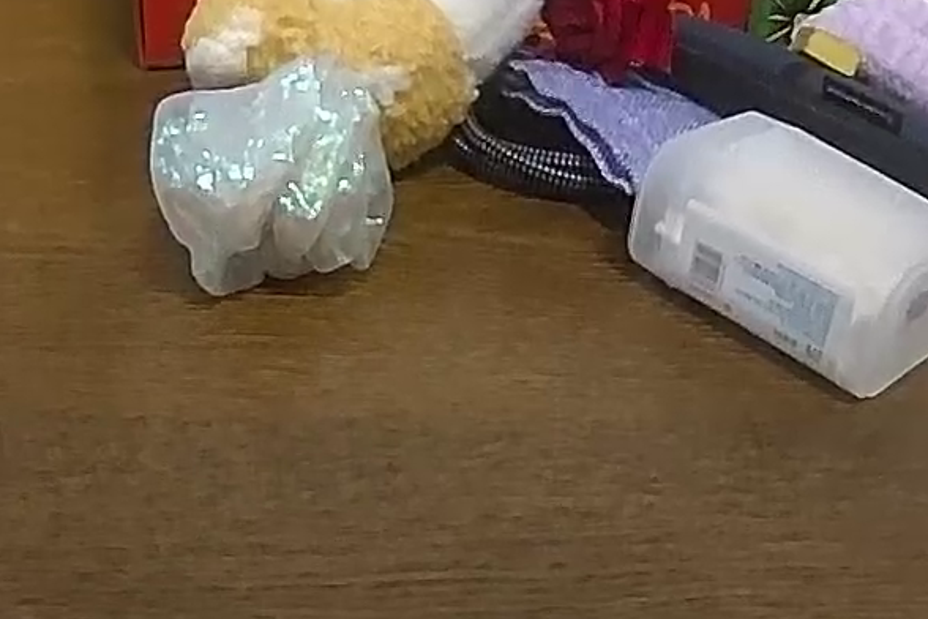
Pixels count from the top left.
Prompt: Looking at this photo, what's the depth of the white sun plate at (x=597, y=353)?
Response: I can't answer that: there isn't a white sun plate in the photo.

Prompt: I want to know how far the iridescent pouch is from the camera.
Response: 28.3 centimeters

Prompt: Point to a translucent cotton-swab box.
Response: (x=805, y=253)

